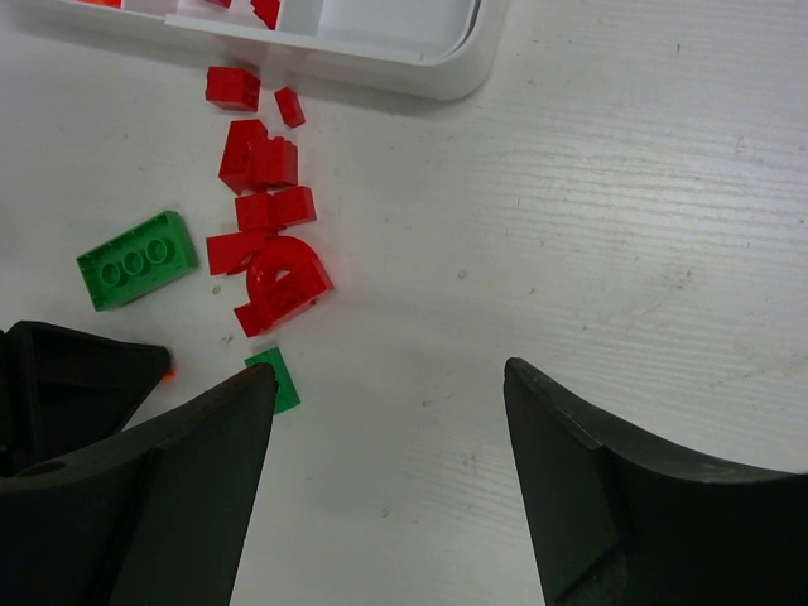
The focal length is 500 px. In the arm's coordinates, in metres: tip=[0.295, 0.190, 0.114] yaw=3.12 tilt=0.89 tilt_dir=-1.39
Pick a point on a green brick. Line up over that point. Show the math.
Green brick: pixel (139, 261)
Where the gripper would land: (441, 345)
Error right in the image ≈ -0.160 m
Error up in the image ≈ 0.044 m
Image right, in the arm's axes = (cos(yaw), sin(yaw)) = (cos(3.12), sin(3.12)) = (-1.000, 0.022)
Image up, in the arm's axes = (-sin(yaw), cos(yaw)) = (-0.022, -1.000)
Move = error right × image right + error up × image up = -0.160 × (-1.000, 0.022) + 0.044 × (-0.022, -1.000) = (0.159, -0.048) m
Goal = tip + move = (0.295, 0.190) + (0.159, -0.048) = (0.454, 0.142) m
Length of the move = √(0.159² + (-0.048)²) = 0.166 m
Lined up to begin with (within 0.02 m)? 0.166 ≥ 0.02, so no
